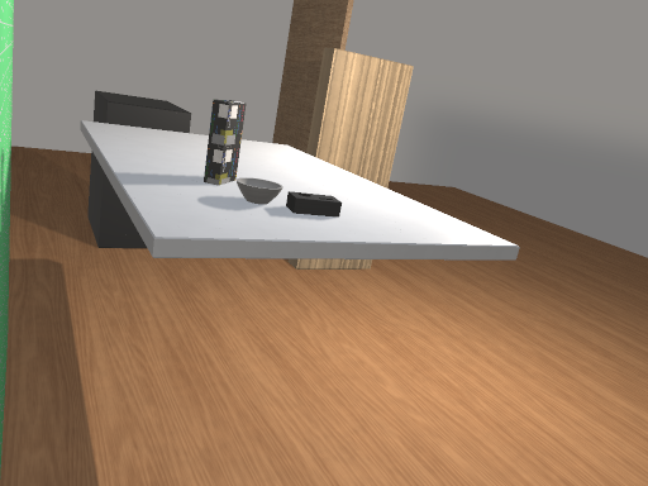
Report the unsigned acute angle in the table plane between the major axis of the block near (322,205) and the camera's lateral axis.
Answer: 20 deg
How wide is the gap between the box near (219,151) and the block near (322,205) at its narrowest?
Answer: 164 millimeters
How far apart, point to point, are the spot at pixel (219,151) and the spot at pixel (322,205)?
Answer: 249 millimeters
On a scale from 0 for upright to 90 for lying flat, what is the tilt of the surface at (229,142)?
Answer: 1 deg
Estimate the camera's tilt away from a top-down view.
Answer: 74 deg
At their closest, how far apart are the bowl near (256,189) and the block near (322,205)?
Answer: 12 millimeters
